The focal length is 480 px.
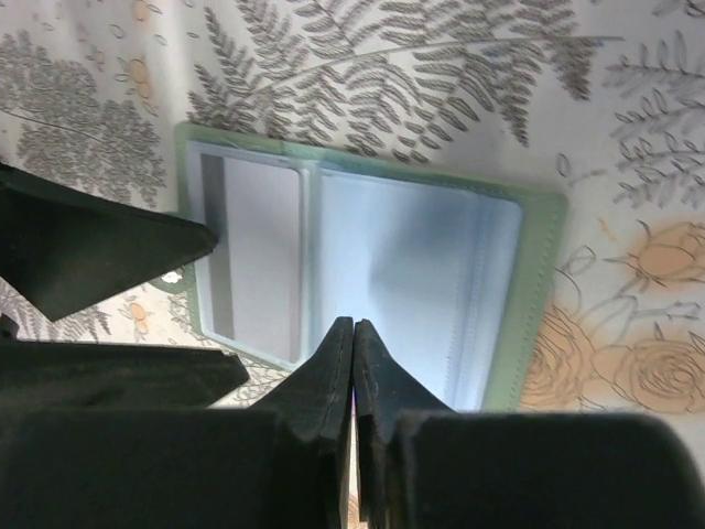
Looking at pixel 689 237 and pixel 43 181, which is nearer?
pixel 689 237

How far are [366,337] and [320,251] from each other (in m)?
0.068

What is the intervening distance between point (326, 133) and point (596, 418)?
15.1 cm

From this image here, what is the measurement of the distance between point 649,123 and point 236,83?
0.139 metres

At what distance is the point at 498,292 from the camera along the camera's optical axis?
0.516 feet

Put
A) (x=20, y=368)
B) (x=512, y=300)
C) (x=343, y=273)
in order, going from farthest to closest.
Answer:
1. (x=343, y=273)
2. (x=512, y=300)
3. (x=20, y=368)

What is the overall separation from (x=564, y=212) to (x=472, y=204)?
28mm

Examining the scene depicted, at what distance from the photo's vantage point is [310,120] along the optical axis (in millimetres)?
172

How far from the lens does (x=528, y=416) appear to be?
0.109ft

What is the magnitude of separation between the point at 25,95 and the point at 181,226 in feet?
0.456

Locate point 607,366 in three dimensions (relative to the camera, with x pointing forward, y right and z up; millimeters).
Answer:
(151, 82, -33)

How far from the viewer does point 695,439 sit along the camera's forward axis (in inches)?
5.73

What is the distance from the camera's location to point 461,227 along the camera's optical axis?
15.5cm

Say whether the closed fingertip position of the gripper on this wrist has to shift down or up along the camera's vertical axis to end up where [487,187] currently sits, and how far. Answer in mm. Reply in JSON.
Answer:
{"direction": "up", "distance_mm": 44}

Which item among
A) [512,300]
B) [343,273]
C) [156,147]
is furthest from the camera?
[156,147]

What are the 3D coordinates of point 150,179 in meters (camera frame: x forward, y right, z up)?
(0.226, -0.095, 0.040)

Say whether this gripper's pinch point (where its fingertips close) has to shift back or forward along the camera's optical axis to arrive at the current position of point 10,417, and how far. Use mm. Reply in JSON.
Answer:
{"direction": "back", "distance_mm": 28}

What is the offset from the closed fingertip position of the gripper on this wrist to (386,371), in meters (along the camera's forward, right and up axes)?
(-0.051, 0.006, -0.002)

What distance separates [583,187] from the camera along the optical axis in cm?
13.6

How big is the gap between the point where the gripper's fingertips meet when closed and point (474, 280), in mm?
44

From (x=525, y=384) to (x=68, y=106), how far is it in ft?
0.803

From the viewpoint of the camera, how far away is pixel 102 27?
0.205m

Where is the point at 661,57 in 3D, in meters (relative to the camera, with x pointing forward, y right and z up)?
(0.117, 0.077, 0.051)

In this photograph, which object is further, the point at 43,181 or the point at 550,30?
the point at 43,181

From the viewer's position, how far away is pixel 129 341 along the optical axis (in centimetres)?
28.8

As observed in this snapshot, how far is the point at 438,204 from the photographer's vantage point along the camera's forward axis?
15.6cm
